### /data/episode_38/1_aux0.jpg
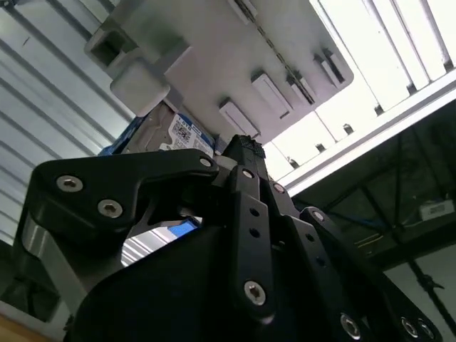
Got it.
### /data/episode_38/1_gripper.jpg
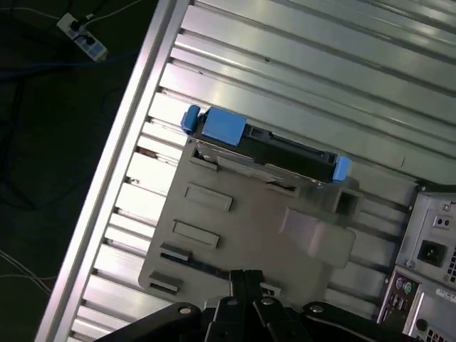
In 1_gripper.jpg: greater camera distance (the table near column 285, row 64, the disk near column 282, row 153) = the table
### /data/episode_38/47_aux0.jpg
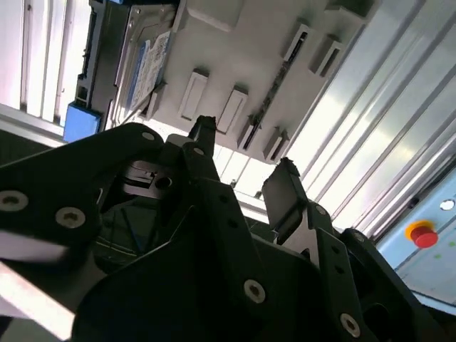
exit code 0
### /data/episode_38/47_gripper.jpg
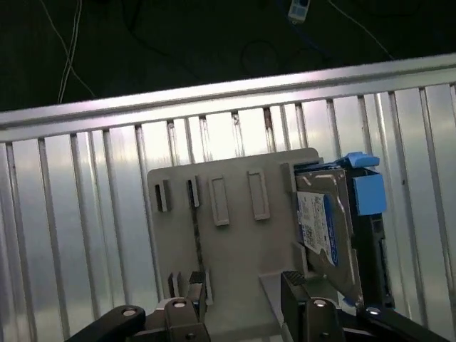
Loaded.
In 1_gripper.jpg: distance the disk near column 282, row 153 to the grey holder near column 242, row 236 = 17 cm
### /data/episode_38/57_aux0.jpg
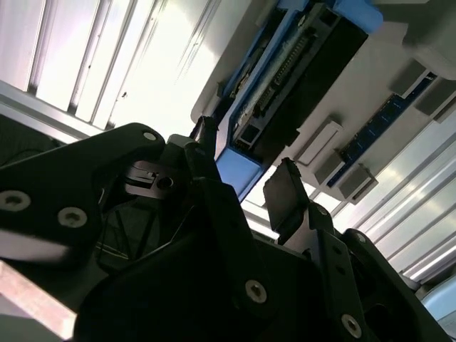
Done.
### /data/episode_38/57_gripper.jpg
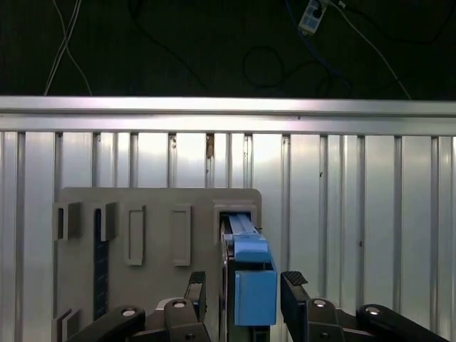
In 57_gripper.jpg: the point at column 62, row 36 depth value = 114 cm
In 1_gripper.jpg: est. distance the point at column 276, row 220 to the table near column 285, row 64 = 20 cm
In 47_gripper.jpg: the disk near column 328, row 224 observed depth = 23 cm
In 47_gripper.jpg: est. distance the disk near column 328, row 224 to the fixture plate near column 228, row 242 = 14 cm
